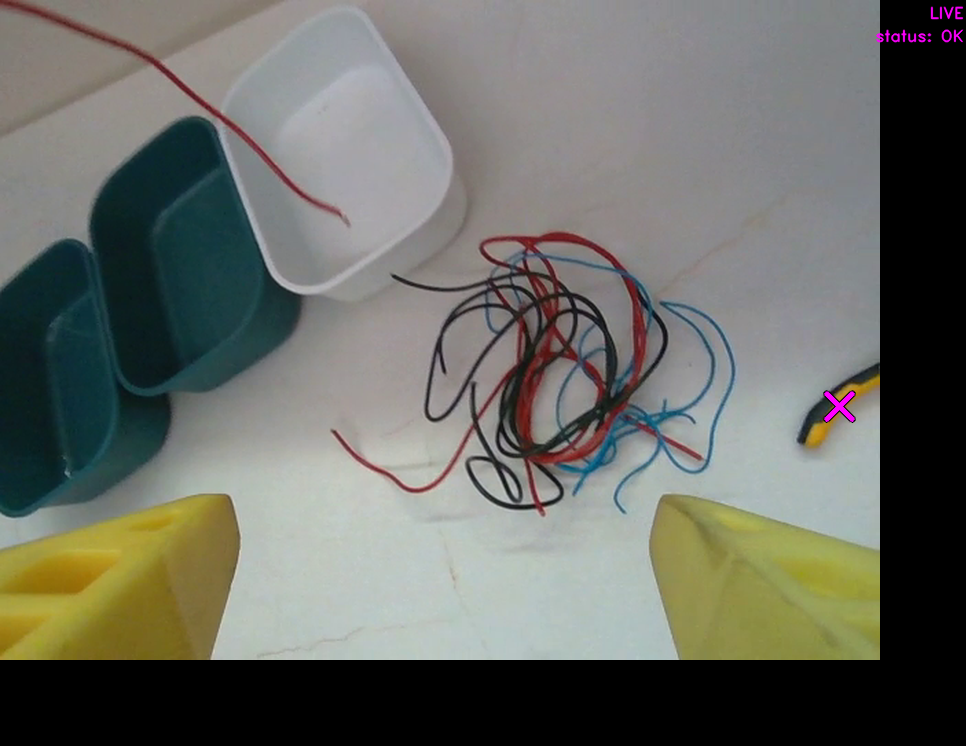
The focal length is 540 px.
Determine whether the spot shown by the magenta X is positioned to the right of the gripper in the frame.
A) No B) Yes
B
